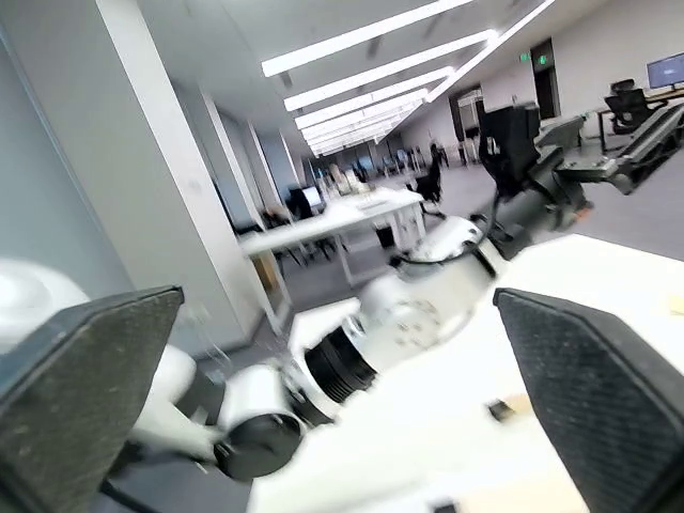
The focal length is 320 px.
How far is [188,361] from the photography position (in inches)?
11.17

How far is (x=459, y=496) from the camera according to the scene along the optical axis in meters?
0.304

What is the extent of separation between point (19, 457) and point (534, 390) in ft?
0.342

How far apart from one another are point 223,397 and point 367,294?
161mm

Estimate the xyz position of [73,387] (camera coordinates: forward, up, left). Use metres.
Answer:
(0.062, -0.022, 0.051)

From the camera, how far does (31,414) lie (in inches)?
2.14

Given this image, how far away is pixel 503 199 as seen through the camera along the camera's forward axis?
0.904ft

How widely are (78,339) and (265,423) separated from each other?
0.747ft

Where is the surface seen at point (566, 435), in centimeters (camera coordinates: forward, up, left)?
(6.9, -3.4, -4.9)

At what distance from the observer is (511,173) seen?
0.862ft

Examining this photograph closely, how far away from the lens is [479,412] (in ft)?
1.317

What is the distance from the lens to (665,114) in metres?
0.215

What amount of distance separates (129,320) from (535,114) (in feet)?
0.922

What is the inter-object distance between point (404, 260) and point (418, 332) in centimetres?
6.7

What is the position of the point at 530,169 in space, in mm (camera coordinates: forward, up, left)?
(261, 85, -153)

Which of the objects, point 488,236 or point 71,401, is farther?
point 488,236

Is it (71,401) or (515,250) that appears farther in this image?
(515,250)

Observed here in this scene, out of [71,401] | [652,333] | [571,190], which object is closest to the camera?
[71,401]

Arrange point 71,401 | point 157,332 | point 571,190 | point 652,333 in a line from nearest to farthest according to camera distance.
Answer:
point 71,401, point 157,332, point 571,190, point 652,333

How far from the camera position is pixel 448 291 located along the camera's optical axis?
265 mm

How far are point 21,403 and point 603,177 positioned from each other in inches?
12.12

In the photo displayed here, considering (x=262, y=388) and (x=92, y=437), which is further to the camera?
(x=262, y=388)

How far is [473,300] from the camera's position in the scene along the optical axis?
27.3 cm
